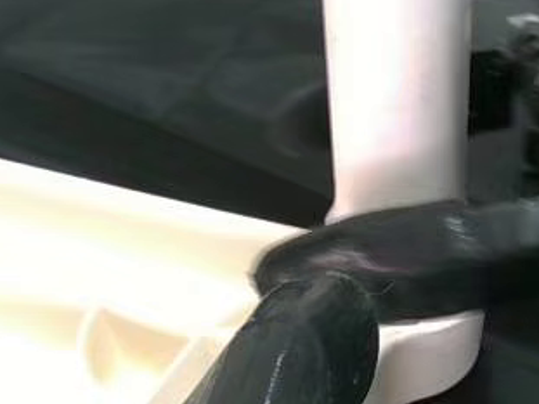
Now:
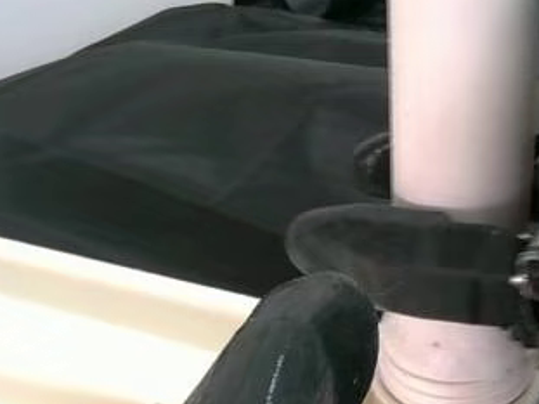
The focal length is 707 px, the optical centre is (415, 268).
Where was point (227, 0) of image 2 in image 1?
out of view
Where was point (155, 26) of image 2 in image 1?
out of view
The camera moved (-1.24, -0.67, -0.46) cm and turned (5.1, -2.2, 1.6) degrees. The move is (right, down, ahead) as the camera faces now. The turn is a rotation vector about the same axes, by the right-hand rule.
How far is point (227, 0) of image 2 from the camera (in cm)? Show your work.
In image 1: out of view, so can't triangulate
Estimated depth ~ 65.3 cm
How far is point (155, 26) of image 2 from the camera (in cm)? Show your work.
In image 1: out of view, so can't triangulate
Estimated depth ~ 53.2 cm
